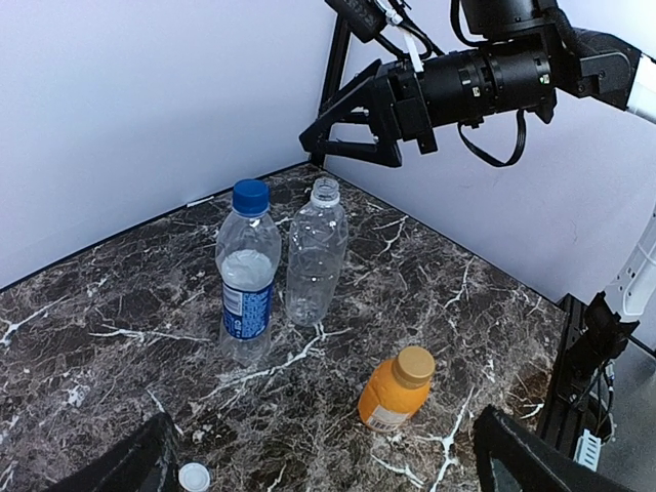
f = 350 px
When handing tools across in bottom-to-top image order, which of the white cap near (195, 476) or the blue cap near (249, 194) passes over first?
[a] the white cap
[b] the blue cap
[a]
If you read the image row by row starting at the top edge, which of the blue cap near (249, 194) or the white barcode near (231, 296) comes up first?
[a] the blue cap
[b] the white barcode
[a]
